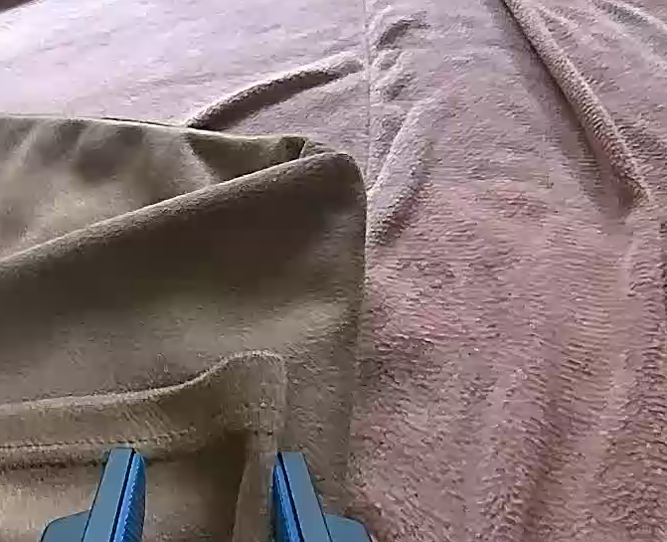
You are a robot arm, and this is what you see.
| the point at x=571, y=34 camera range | 0.244 meters. |
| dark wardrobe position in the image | No dark wardrobe in view. |
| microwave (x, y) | Not found. |
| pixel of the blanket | x=610, y=338 |
